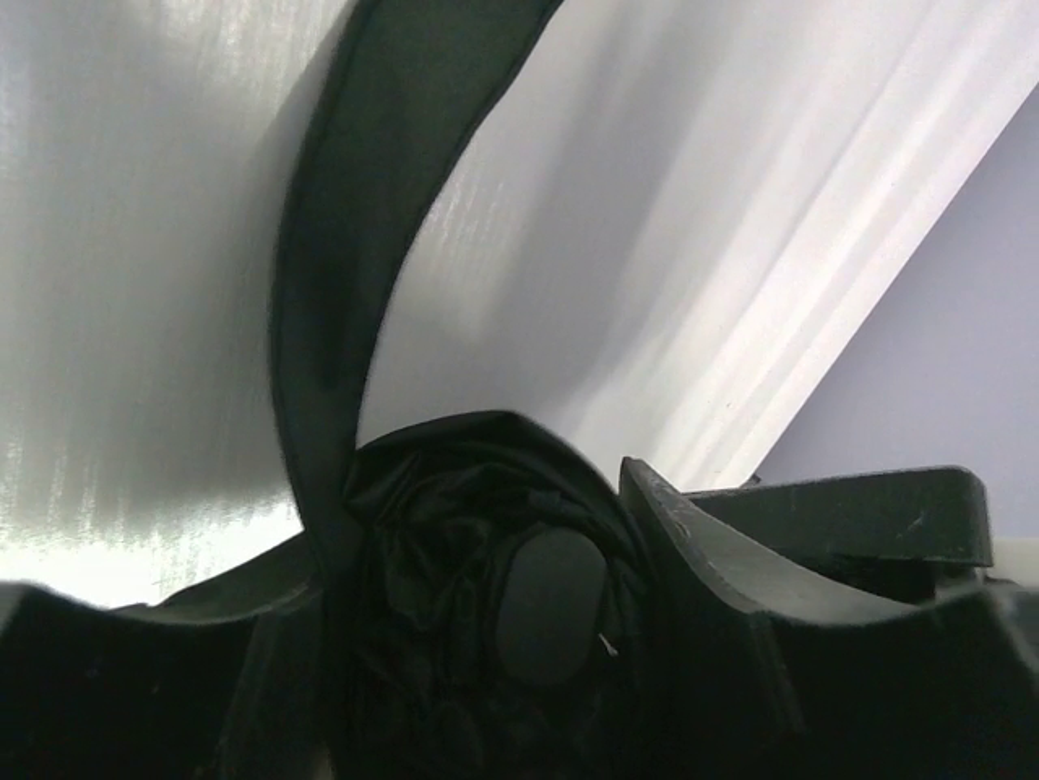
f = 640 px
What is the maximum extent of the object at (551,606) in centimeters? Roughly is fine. approximately 2 centimeters
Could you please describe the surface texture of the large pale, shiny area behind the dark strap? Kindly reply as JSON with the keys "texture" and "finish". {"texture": "fine brushed streaks", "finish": "shiny, metallic-looking"}
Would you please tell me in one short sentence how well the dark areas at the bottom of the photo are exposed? They are underexposed, so much of the detail there is lost in near-black shadow.
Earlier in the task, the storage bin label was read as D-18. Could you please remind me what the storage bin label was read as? The storage bin label was read as D-18.
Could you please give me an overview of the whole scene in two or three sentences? A dark strap-like band runs down from the top of the photo to a bunched, crumpled black item at the bottom centre, between the dark jaws of the gripper. Behind it is a pale, shiny surface with a ridged edge running diagonally on the right. Beyond that edge is a plain greyish-lavender area.
